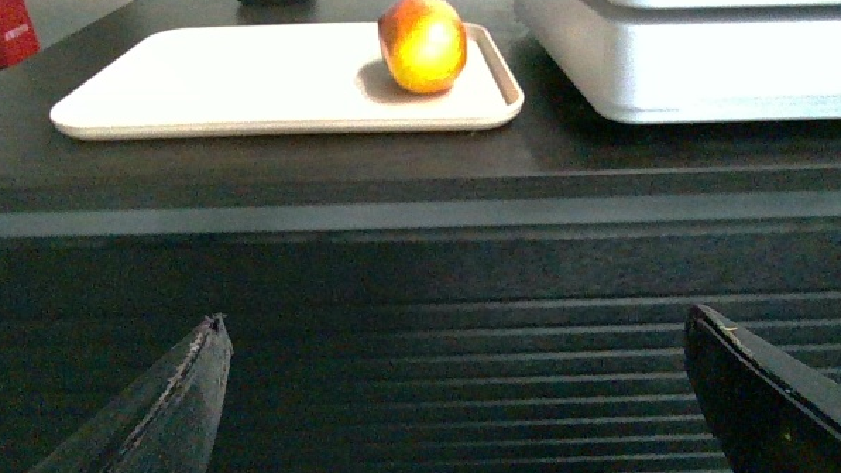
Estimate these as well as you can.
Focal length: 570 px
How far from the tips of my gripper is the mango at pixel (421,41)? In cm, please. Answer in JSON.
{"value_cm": 30.2}

